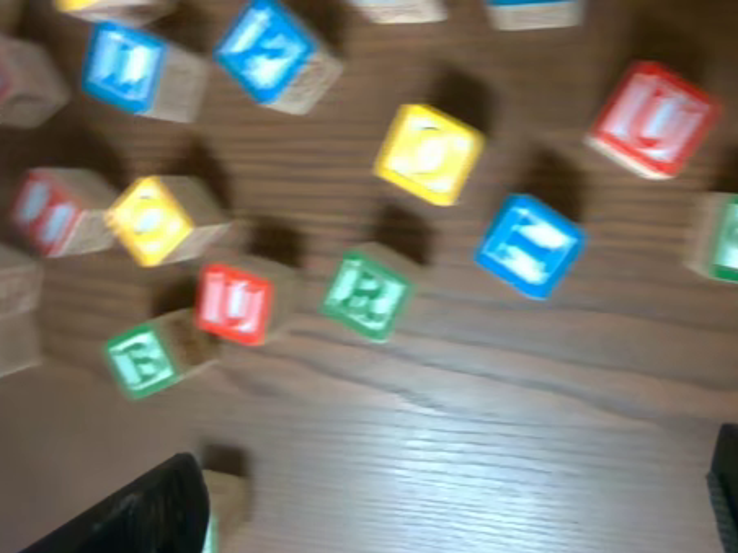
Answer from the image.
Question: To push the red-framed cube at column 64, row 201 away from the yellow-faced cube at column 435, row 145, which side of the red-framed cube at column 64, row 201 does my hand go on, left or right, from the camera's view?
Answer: right

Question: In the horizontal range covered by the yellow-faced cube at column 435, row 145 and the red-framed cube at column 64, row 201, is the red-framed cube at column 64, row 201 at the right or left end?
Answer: left

